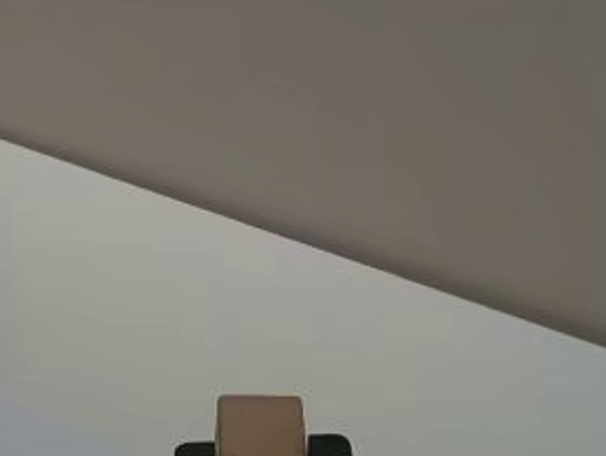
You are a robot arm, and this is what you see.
Input: Which is further off, pixel (9, 428) or pixel (551, 169)?
(A) pixel (551, 169)
(B) pixel (9, 428)
Output: A
Input: Pixel (319, 206): less than 30 centimetres from camera?
(A) Yes
(B) No
Output: B
Input: dist pixel (319, 206) to pixel (551, 169)?
(A) 2.2 centimetres
(B) 12.4 centimetres
(C) 7.0 centimetres
(D) 4.0 centimetres
Output: B
Input: In the actual world, pixel (301, 65) is how far from pixel (357, 153)?
(A) 5.3 centimetres
(B) 8.7 centimetres
Output: A
